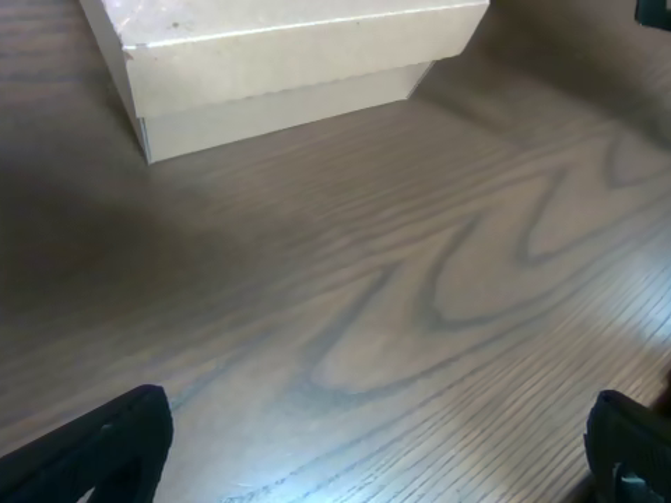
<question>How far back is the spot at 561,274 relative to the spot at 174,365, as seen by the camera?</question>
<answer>0.093 m</answer>
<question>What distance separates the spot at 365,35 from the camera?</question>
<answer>0.230 m</answer>
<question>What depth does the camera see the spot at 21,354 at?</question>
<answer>0.233 m</answer>
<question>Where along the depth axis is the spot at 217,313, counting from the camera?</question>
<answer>0.264 m</answer>
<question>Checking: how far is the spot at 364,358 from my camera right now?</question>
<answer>0.280 m</answer>
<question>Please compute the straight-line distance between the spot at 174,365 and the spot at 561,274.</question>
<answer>0.283 m</answer>
